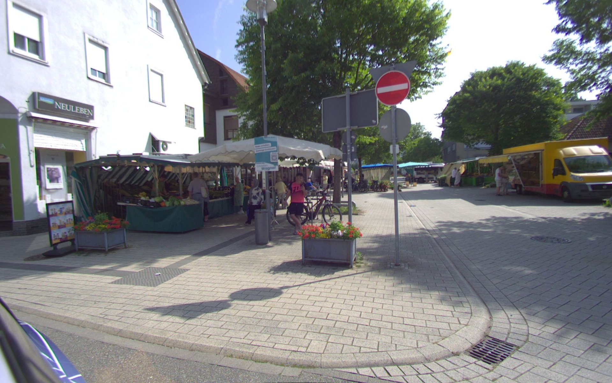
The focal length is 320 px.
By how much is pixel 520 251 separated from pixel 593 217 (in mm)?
5881

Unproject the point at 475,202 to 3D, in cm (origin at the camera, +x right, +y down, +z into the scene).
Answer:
(871, 60, 1593)

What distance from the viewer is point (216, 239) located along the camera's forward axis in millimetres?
8397

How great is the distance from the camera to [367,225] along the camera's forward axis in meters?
10.2

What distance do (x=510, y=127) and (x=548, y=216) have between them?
16.1m

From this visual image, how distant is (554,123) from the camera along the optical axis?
24.4 m

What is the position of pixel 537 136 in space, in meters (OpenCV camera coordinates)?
(16.97, -3.79, 22.88)

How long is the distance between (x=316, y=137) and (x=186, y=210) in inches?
235

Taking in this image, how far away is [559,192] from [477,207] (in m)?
4.21

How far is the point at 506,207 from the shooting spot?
13618mm

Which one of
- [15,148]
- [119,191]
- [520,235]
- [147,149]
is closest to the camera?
[520,235]

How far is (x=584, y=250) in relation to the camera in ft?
19.9

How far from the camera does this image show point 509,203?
15.0 metres

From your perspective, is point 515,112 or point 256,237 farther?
point 515,112

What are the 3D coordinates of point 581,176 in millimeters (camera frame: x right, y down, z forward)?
(11749, -583, 13317)

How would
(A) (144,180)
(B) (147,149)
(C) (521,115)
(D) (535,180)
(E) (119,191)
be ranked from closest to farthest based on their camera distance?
(E) (119,191), (A) (144,180), (B) (147,149), (D) (535,180), (C) (521,115)

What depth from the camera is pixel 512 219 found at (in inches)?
404

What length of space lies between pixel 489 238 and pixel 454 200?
424 inches

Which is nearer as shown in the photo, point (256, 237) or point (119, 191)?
point (256, 237)

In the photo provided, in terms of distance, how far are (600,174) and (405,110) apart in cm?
1289

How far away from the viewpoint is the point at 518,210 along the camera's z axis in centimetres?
1239

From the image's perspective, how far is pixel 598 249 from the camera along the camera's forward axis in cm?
614
